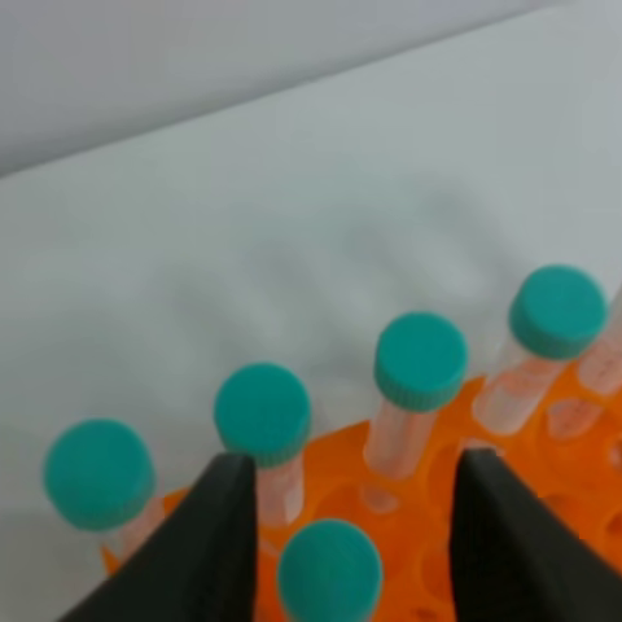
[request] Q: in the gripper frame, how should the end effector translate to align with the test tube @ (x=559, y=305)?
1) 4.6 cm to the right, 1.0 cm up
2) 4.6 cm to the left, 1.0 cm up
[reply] 1
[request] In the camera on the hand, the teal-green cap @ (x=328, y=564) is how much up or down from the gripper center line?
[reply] 1.1 cm down
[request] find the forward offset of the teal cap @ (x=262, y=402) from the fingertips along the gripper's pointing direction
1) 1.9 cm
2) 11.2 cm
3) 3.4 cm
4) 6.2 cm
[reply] 3
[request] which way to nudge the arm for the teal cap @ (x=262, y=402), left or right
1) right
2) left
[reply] 2
